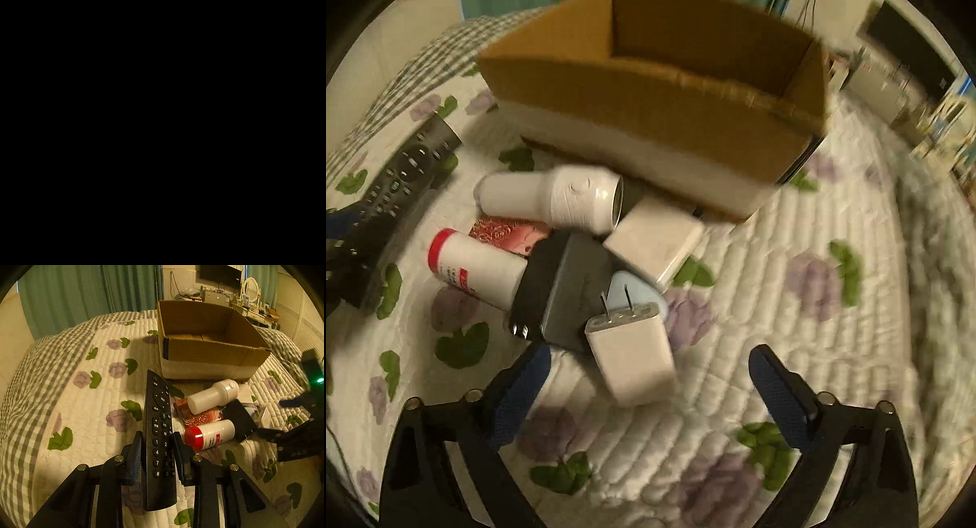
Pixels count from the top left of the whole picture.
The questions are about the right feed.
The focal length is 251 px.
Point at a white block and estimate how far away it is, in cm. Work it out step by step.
Location: (654, 240)
Edge pixels: (627, 214), (684, 259)
Apparent span = √((684 − 627)² + (259 − 214)²) = 73 px
Real span ≈ 4.8 cm
Distance = focal length × real span ÷ apparent span = 251 × 4.8 ÷ 73 = 16.5 cm
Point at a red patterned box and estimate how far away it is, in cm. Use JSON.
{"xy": [504, 233], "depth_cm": 15.7}
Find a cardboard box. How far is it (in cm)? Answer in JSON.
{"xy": [662, 109], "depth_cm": 9.5}
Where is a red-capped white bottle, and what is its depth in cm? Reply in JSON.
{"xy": [476, 267], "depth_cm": 12.6}
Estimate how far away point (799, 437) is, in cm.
5.7
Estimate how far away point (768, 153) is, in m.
0.093
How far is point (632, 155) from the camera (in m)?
0.139
